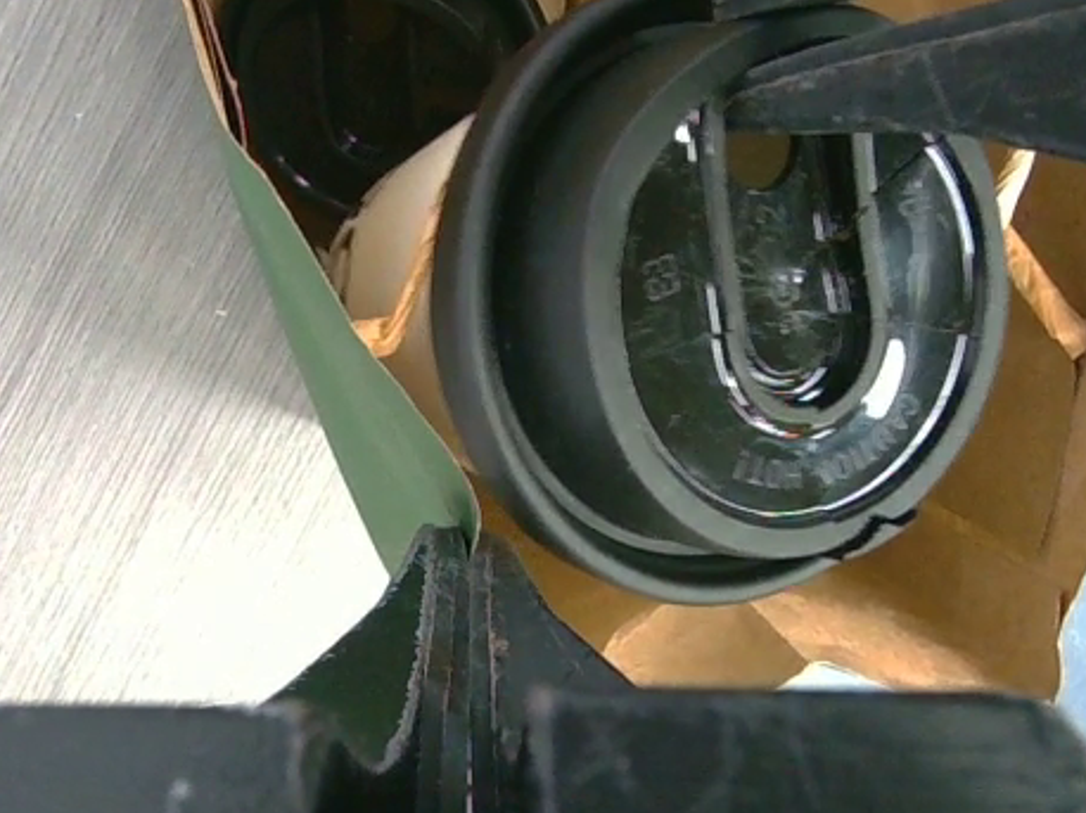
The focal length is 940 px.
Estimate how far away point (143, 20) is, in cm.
33.1
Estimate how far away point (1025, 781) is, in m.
0.033
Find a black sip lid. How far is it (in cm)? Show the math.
Location: (714, 337)
Opposite edges: (704, 600), (735, 22)
Size in pixels = sqrt((735 - 704)^2 + (600 - 22)^2) = 579 px
Actual size ≈ 7.4 cm
Distance = focal length * actual size / size in pixels = 940 * 7.4 / 579 = 12.0 cm
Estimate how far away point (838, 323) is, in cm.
12.8
